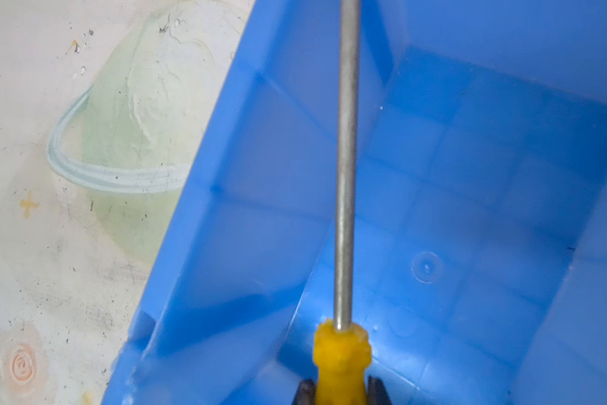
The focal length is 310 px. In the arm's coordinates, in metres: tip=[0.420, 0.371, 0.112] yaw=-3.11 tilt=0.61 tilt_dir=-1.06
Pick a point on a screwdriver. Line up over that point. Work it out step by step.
Screwdriver: at (342, 350)
Where the gripper would land: (338, 395)
Gap right in the image: about 0.005 m
Gap up in the image: about 0.016 m
Image right, in the arm's axes = (cos(yaw), sin(yaw)) = (cos(-3.11), sin(-3.11)) = (-1.000, -0.032)
Image up, in the arm's axes = (-sin(yaw), cos(yaw)) = (0.032, -1.000)
Move = gap right * image right + gap up * image up = 0.005 * (-1.000, -0.032) + 0.016 * (0.032, -1.000) = (-0.004, -0.016) m
Target = tip + move = (0.420, 0.371) + (-0.004, -0.016) = (0.416, 0.355) m
Length of the move = sqrt((-0.004)^2 + (-0.016)^2) = 0.016 m
Lined up before the move (within 0.02 m)? 0.016 < 0.02, so yes
